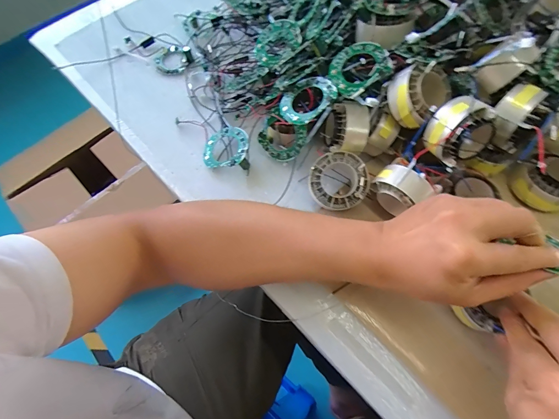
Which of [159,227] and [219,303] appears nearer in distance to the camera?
[159,227]

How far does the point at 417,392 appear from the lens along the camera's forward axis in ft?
0.96

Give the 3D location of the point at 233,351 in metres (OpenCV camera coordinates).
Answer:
(-0.070, 0.212, 0.463)

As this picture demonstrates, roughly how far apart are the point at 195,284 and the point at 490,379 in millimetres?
305

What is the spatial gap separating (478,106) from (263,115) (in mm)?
235

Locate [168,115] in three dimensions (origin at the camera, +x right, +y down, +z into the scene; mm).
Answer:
(-160, -136, 446)

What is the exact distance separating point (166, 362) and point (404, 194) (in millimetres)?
408

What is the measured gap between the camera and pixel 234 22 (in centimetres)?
51.8

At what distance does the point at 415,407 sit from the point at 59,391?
0.30 meters

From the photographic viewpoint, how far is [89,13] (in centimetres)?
53.3

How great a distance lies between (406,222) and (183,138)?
0.32 m

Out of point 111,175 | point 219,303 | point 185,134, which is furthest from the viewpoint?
point 111,175

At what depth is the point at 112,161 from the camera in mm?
1138

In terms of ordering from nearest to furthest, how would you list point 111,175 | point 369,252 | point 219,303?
point 369,252 → point 219,303 → point 111,175

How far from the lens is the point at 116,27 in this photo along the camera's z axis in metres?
0.50

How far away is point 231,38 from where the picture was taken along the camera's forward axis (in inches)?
20.69

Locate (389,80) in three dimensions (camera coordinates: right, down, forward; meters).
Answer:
(0.122, -0.144, 0.345)

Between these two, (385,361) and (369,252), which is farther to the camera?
(385,361)

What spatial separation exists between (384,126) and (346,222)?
134mm

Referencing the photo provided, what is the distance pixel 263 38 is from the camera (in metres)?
0.44

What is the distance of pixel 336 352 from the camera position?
0.32 meters

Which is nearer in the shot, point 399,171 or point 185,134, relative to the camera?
point 399,171

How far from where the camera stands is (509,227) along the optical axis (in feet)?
0.74
